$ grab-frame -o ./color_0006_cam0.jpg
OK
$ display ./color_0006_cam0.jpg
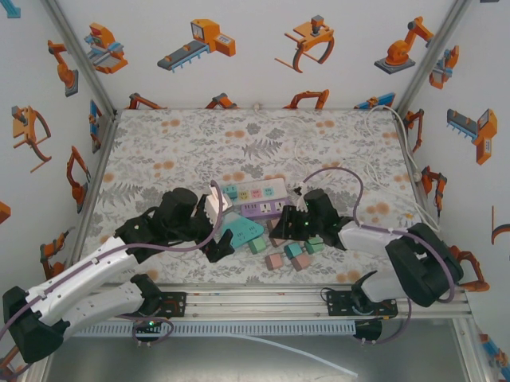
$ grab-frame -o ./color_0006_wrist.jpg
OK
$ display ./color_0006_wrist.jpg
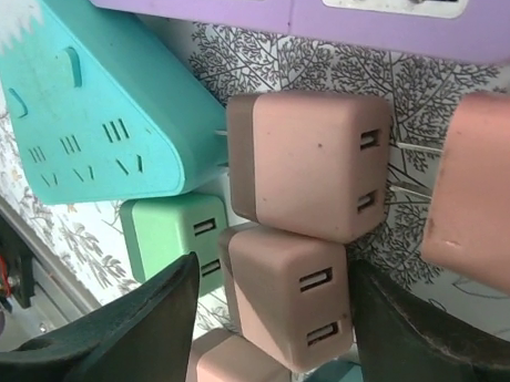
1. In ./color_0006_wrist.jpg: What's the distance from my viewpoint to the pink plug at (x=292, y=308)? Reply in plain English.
Approximately 5.2 inches.
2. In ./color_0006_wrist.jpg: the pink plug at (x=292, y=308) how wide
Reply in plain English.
Maybe 1.5 inches.
